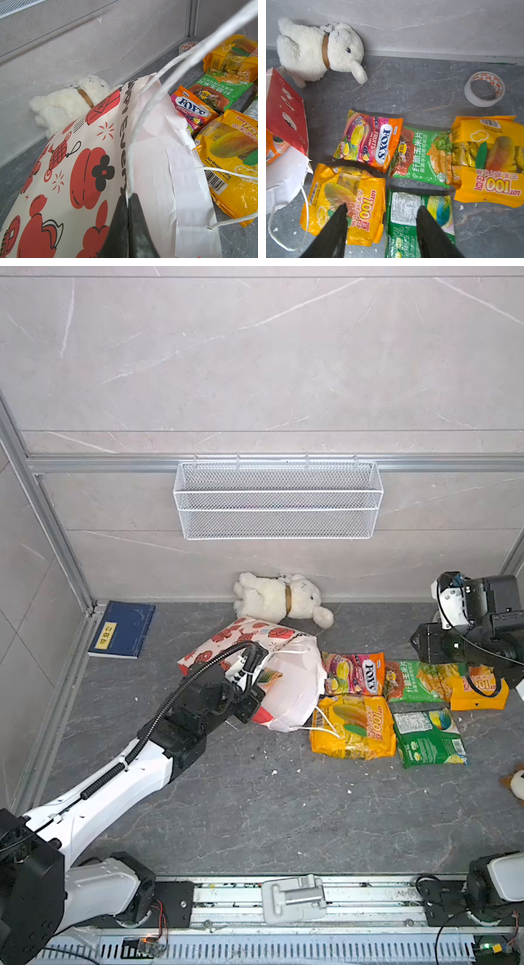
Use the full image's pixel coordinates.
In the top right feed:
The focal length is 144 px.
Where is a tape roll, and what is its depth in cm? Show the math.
Pixel: (484, 88)
Opposite edges: (471, 102), (497, 75)
Span in pixels = √((497 − 471)² + (102 − 75)²) = 37 px
Actual span ≈ 9.8 cm
Distance from the camera = focal length × actual span ÷ span in pixels = 144 × 9.8 ÷ 37 = 38.1 cm
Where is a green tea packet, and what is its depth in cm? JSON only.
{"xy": [409, 218], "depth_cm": 30.5}
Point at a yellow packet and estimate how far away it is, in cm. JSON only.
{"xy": [492, 160], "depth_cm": 29.0}
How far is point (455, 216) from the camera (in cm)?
32.6
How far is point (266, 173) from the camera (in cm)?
36.1
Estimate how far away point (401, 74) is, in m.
0.45
